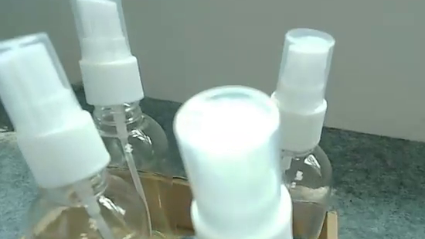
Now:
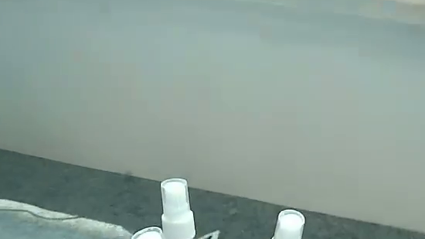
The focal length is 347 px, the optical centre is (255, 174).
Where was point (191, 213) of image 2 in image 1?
[133, 58]
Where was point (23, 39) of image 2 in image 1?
out of view
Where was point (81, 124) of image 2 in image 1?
[18, 15]
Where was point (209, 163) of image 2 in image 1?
[187, 63]
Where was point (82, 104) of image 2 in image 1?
out of view
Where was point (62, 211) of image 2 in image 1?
out of view
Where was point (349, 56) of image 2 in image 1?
out of view
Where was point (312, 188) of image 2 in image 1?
hidden
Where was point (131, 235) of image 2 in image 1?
hidden
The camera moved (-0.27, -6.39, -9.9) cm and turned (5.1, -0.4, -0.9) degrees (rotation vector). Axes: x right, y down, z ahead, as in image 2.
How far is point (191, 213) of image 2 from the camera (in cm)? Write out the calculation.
In image 1: (133, 58)
Lens distortion: small
With the camera's turn undone = (133, 58) rotated by (-5.1, 0.4, 0.9) degrees = (140, 90)
Disparity in y = 90 - 213 = -123 px
Pixels from centre = 90 - 174 = -84 px
Depth = (focal length * move down - pixels from centre * move ahead) / disparity = (347 * (-6.39) - (-84) * (-9.9)) / (-123) = (-2217.33 - 831.6) / (-123) = -3048.93 / (-123) = 24.8 cm
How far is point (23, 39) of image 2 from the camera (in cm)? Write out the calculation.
In image 1: out of view, so can't triangulate
Estimated depth ~ 40.5 cm
